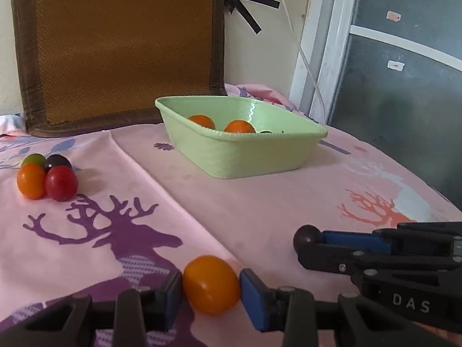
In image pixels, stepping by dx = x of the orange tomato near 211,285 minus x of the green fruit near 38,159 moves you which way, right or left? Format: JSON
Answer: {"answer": "right"}
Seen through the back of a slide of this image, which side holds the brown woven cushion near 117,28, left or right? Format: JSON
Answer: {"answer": "right"}
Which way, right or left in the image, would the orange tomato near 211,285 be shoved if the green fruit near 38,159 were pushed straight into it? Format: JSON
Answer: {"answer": "right"}
